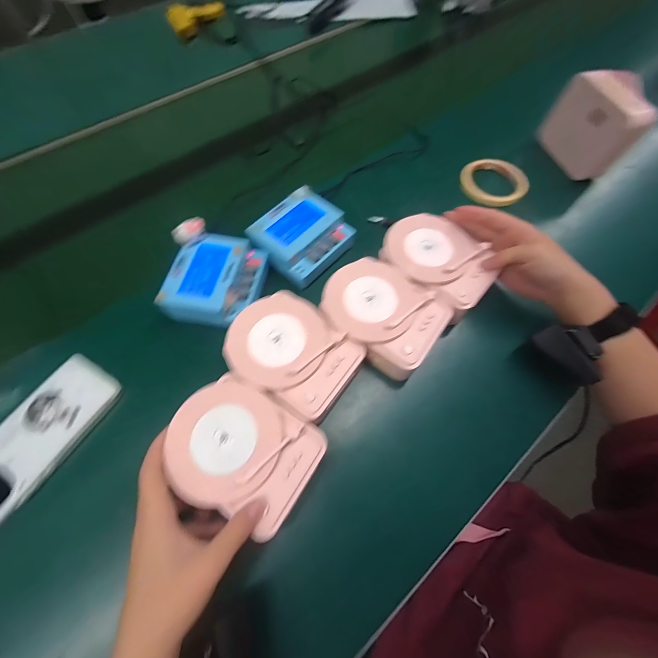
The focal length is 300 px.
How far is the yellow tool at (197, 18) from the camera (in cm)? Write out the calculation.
Edges: (165, 12), (225, 12)
Real size across the line of sight ≈ 14.9 cm
Apparent size = 225 − 165 = 60 px
Depth = focal length × real size / apparent size = 300 × 14.9 / 60 = 74.5 cm
